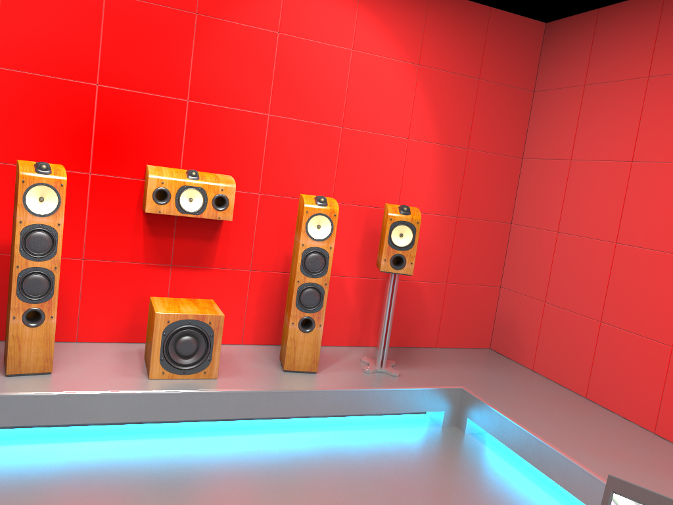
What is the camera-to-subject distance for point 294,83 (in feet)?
12.1

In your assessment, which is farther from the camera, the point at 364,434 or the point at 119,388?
the point at 364,434

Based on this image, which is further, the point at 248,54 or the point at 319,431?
the point at 248,54

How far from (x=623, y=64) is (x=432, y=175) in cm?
137

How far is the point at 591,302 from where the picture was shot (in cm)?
372

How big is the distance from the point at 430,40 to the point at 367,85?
1.84 feet

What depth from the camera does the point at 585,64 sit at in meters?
3.92

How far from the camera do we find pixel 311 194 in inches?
152

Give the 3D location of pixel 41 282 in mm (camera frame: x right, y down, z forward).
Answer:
(-1430, 145, 2828)

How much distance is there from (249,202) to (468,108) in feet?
5.67

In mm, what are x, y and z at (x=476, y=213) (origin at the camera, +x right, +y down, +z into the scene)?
(1044, -292, 4355)

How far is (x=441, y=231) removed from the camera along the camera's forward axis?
427 cm

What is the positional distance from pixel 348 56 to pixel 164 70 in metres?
1.17

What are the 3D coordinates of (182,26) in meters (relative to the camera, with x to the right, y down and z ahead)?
(-0.90, -1.31, 3.39)

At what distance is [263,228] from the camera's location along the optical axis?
3.77 meters

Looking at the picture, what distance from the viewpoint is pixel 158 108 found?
3.41m

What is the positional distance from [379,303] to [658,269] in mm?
1772

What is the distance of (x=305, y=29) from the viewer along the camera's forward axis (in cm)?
366

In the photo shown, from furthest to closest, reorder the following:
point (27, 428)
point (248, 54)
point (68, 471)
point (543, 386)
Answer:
1. point (543, 386)
2. point (248, 54)
3. point (27, 428)
4. point (68, 471)

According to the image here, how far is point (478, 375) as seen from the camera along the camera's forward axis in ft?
12.8

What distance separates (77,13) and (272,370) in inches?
89.1

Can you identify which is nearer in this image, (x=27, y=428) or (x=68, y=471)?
(x=68, y=471)

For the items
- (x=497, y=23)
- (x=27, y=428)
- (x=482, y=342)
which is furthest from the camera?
(x=482, y=342)
